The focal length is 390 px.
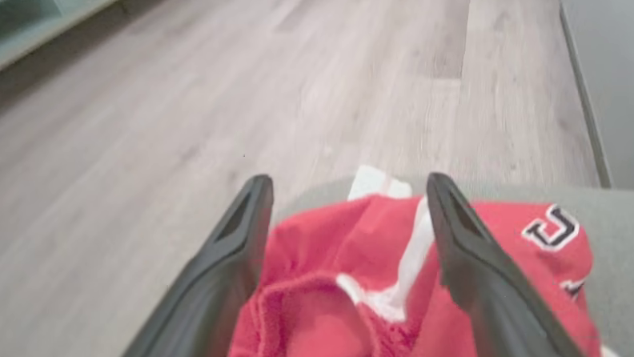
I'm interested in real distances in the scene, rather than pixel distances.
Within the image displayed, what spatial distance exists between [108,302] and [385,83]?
85.0 cm

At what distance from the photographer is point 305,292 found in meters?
0.20

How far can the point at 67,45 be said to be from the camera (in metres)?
1.79

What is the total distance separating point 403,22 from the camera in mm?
1366

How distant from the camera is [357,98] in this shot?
42.45 inches

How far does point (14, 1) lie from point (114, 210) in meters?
1.20

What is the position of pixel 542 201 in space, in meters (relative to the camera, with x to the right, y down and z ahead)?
(0.175, 0.018, 0.290)

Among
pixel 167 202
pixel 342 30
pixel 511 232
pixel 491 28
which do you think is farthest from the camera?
pixel 342 30

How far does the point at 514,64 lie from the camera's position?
3.466ft

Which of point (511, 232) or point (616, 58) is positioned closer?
point (511, 232)

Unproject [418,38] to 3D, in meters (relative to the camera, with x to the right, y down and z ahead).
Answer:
(0.341, -0.473, 1.267)

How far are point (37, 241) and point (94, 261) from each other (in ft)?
0.61

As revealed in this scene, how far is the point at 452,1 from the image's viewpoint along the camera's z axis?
1433 mm

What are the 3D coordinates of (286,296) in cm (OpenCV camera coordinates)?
(-1.4, 5.8, 19.9)

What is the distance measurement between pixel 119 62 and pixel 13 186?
2.189 feet

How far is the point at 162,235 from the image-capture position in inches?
33.92

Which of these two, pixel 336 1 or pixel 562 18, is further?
pixel 336 1

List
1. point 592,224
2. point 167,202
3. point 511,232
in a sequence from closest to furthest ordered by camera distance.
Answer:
point 511,232 < point 592,224 < point 167,202

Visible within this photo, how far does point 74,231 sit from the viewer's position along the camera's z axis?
0.92 m

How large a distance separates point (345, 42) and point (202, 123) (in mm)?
570

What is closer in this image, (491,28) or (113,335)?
(113,335)

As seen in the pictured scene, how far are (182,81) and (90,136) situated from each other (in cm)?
33.0

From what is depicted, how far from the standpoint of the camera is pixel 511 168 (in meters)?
0.80
